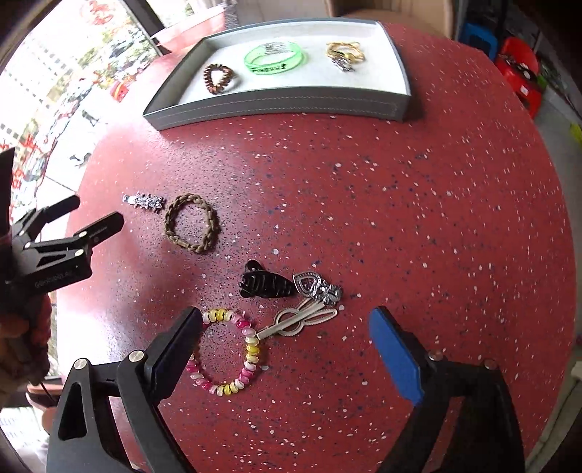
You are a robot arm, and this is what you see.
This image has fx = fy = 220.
Input: The camera defines the axes x right, y down, z forward. What's the position of the charm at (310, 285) relative to it in millimetres?
Output: (18, 26, 156)
Input: Please provide the camera-relative position of the black hair clip as an (x, y, z) triple in millimetres, using the convention x right, y down, z forward.
Output: (-17, 25, 162)
